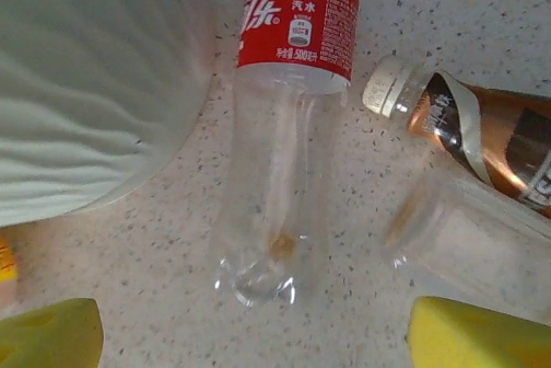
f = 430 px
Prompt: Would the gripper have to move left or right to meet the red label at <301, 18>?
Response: Right

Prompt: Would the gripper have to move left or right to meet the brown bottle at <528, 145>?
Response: Right

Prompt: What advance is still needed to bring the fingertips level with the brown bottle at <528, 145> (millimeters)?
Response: Around 108 mm

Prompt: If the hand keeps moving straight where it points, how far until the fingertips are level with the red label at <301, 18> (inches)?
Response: Around 5.8 in

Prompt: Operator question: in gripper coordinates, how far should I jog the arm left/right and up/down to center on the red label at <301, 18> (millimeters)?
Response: Right by 24 mm / up by 42 mm

